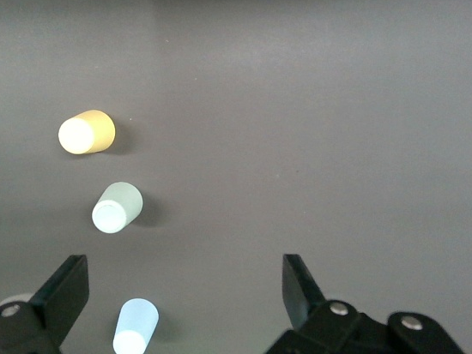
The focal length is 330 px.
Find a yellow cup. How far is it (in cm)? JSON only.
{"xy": [88, 133], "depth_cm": 51.7}
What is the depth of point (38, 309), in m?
0.11
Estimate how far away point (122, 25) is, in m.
0.57
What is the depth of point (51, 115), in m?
0.60
